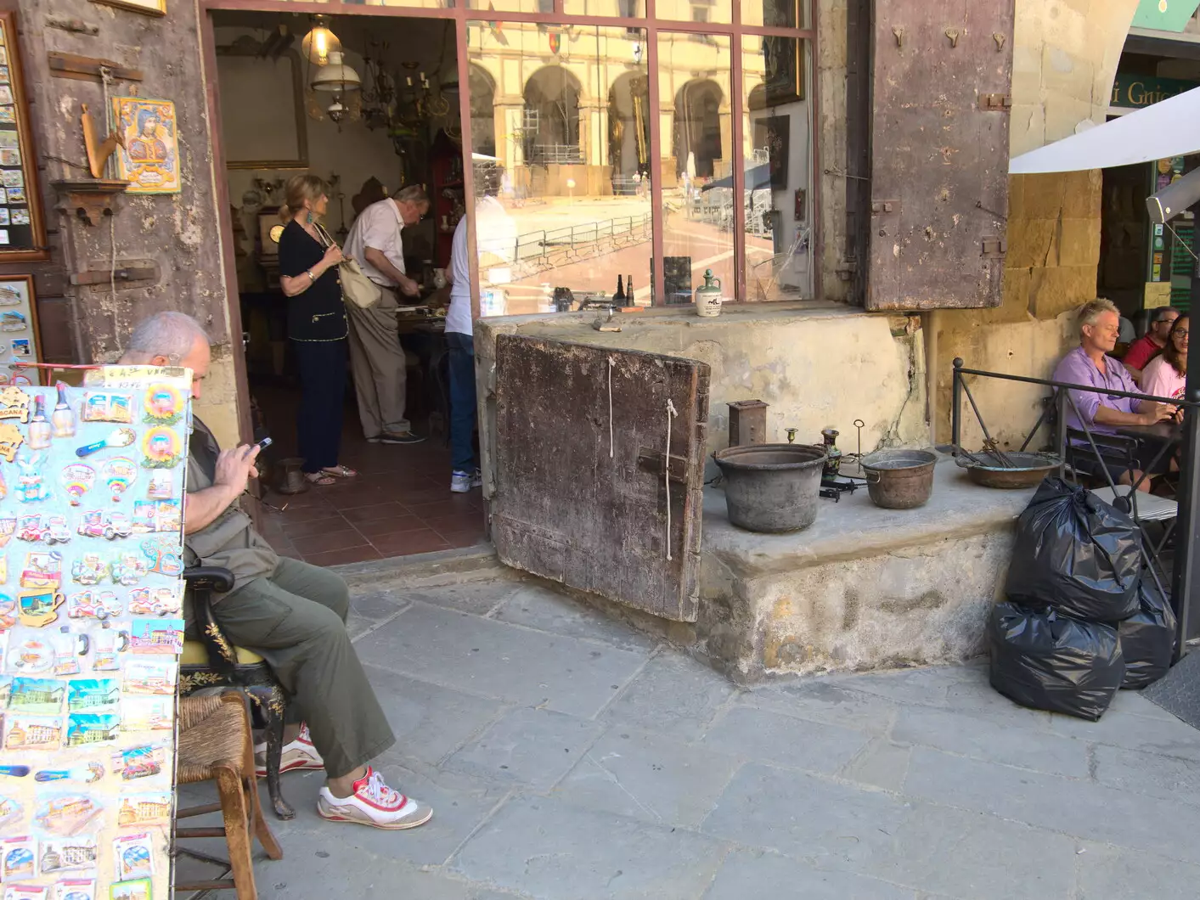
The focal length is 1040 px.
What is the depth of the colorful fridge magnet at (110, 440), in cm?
235.7
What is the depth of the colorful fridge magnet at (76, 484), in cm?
232.2
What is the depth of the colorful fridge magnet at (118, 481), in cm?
234.8
